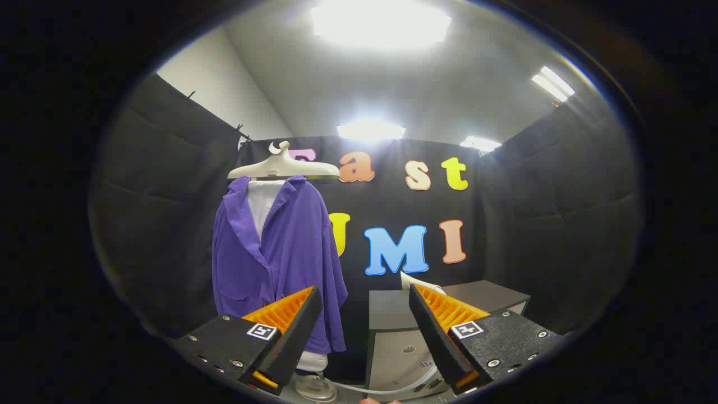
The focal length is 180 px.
**Where in the image do you see the purple jacket, and how far from the camera (in millimetres)?**
column 280, row 252, 390 mm

